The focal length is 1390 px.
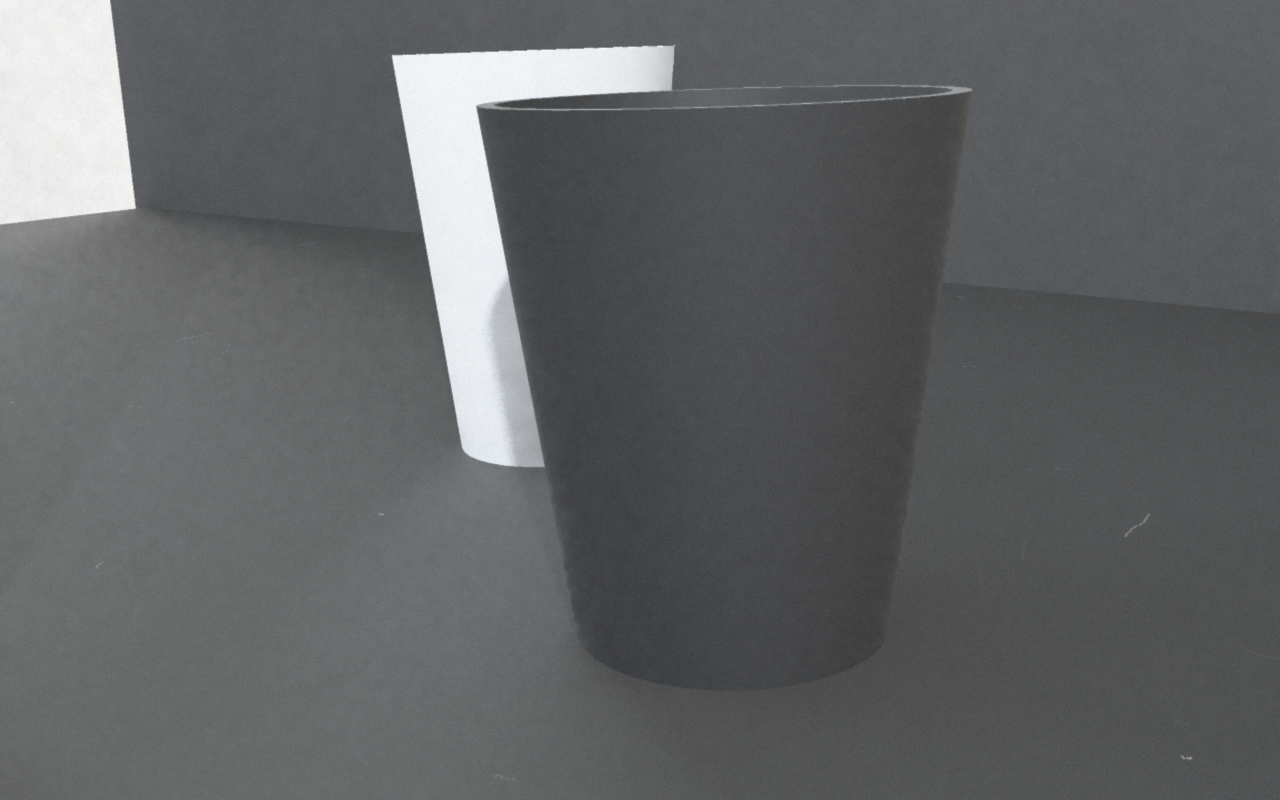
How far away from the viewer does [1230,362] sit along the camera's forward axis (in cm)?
43.5

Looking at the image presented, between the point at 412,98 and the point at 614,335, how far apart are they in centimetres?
14.9

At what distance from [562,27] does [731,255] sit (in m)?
0.54

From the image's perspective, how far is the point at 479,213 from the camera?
1.089 feet

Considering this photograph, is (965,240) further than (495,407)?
Yes

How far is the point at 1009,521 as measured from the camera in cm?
30.1

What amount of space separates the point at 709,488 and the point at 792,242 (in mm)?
40

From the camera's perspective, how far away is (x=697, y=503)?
8.46 inches

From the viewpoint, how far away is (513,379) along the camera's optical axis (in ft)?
1.13

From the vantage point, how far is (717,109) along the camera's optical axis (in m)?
0.19

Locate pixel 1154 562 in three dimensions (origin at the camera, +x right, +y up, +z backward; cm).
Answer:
(10.2, -3.2, -27.5)

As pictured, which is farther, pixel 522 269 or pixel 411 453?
pixel 411 453

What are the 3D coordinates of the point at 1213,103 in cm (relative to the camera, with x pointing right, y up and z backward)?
(20.8, 10.8, -50.5)

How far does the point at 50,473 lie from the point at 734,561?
221mm

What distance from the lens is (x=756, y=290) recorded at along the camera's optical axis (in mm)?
202

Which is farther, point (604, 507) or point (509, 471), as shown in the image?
point (509, 471)

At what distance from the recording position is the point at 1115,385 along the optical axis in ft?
1.35

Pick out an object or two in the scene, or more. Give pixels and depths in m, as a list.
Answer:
- cup [728, 359]: 0.206 m
